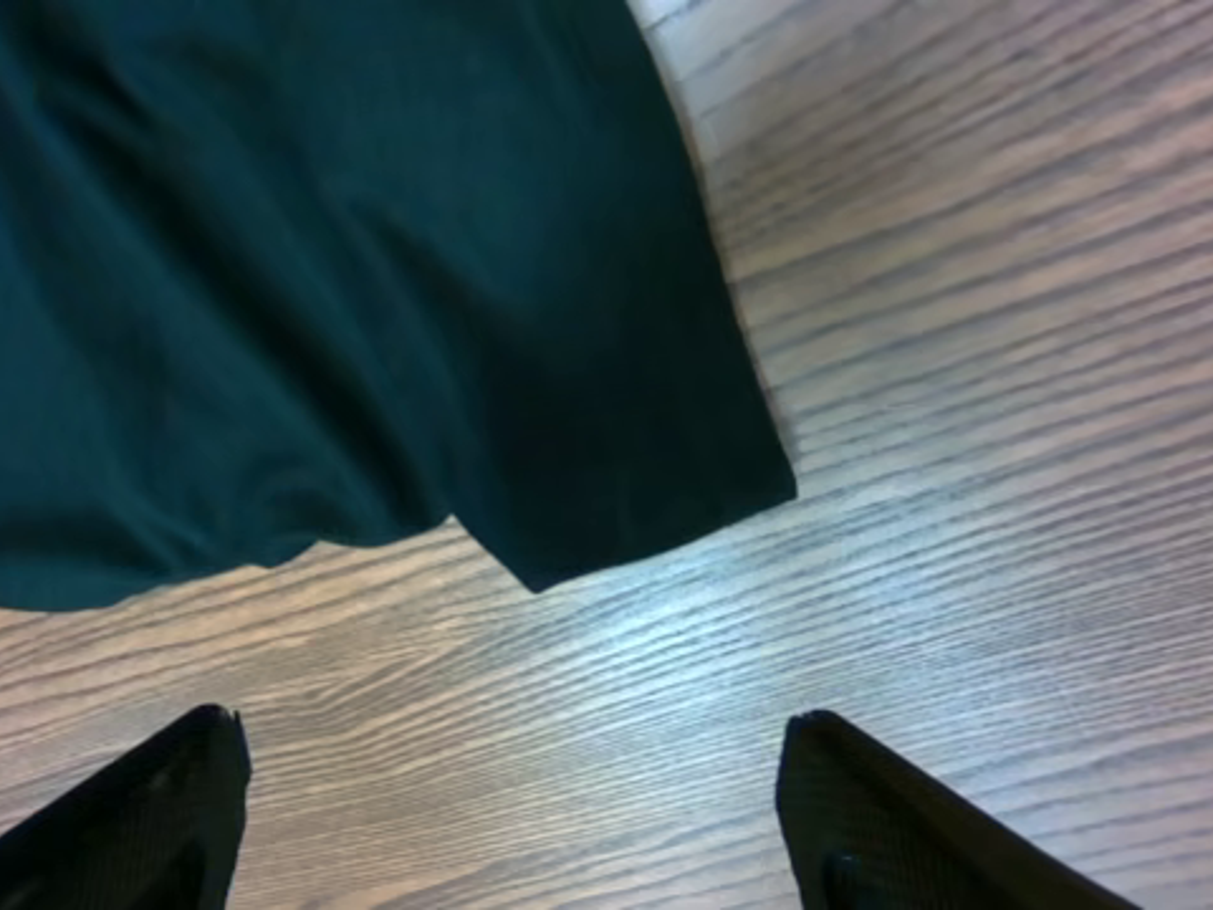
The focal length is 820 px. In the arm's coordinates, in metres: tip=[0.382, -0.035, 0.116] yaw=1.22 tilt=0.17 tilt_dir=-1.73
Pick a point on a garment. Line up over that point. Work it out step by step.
Garment: at (211, 281)
Spot straight below the gripper: (594, 376)
Error right in the picture ≈ -0.098 m
Error up in the picture ≈ 0.020 m
Picture right, in the arm's axes = (cos(yaw), sin(yaw)) = (cos(1.22), sin(1.22)) = (0.344, 0.939)
Picture up, in the arm's axes = (-sin(yaw), cos(yaw)) = (-0.939, 0.344)
Move = error right × picture right + error up × picture up = -0.098 × (0.344, 0.939) + 0.020 × (-0.939, 0.344) = (-0.052, -0.085) m
Goal = tip + move = (0.382, -0.035) + (-0.052, -0.085) = (0.330, -0.120) m
Length of the move = √((-0.052)² + (-0.085)²) = 0.100 m
Lined up to begin with (within 0.02 m)? 0.100 ≥ 0.02, so no
